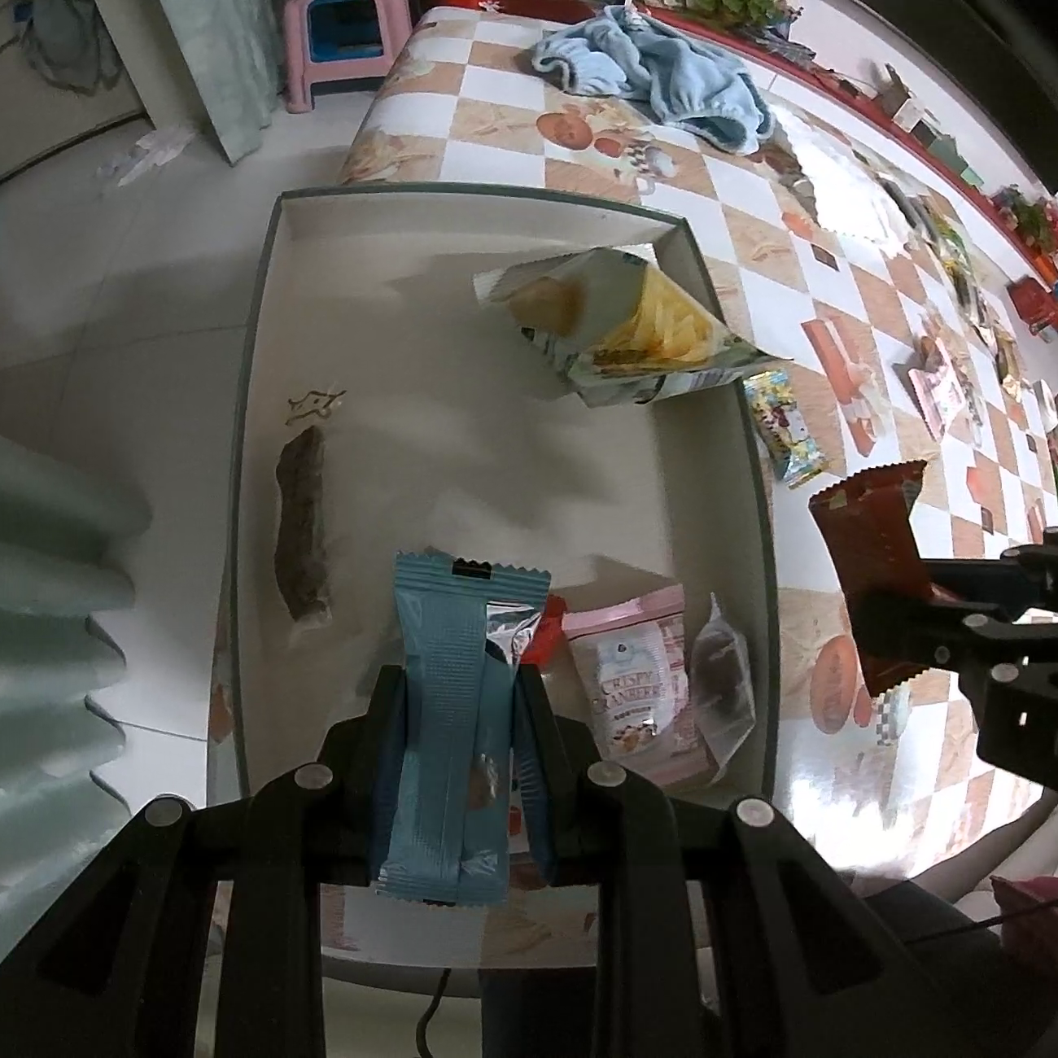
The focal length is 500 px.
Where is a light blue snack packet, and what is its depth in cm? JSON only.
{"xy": [457, 692], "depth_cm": 11.6}
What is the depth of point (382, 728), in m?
0.094
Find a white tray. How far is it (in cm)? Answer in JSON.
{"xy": [757, 521], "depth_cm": 17.9}
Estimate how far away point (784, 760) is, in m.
0.192
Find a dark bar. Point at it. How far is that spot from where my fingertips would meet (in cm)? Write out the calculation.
Where the fingertips would meet: at (457, 685), depth ≈ 13.1 cm
Dark bar: at (303, 525), depth ≈ 17.3 cm
Forward = object depth − fingertip depth = 17.3 − 13.1 = 4.2 cm
Right of the fingertips ≈ -5.5 cm
Down from the fingertips ≈ -4.5 cm
Distance = √(forward² + right² + down²) = √(4.2² + (-5.5)² + (-4.5)²) = 8.3 cm
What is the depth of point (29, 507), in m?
0.470
